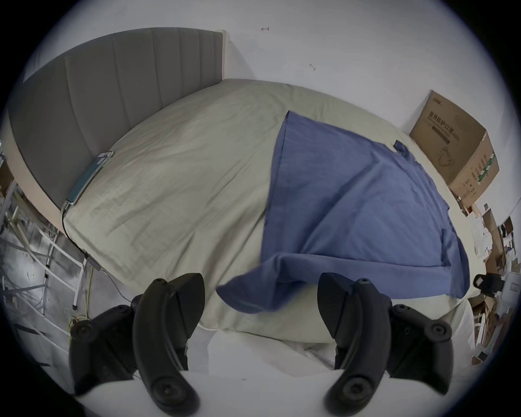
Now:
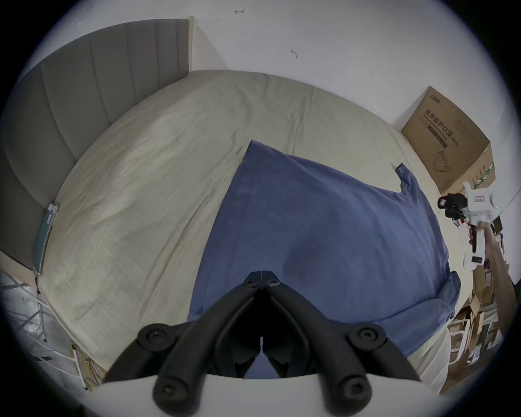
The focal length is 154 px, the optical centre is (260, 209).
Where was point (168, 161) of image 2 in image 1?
[229, 126]
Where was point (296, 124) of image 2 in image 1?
[318, 117]
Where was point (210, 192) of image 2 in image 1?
[266, 142]
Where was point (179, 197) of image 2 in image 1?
[243, 143]
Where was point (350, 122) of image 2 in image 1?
[361, 121]
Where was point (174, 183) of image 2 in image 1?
[237, 136]
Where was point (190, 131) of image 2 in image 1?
[242, 113]
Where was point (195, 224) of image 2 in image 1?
[257, 156]
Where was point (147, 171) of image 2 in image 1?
[213, 130]
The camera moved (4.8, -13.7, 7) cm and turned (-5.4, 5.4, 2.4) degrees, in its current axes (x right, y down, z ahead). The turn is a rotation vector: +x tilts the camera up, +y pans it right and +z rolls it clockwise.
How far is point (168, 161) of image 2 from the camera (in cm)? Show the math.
Match in image 1: (229, 126)
Lens distortion: too large to triangulate
Estimated depth ~ 22.6 cm
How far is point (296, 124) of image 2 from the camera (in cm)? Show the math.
Match in image 1: (318, 117)
Lens distortion: too large to triangulate
Estimated depth ~ 34.4 cm
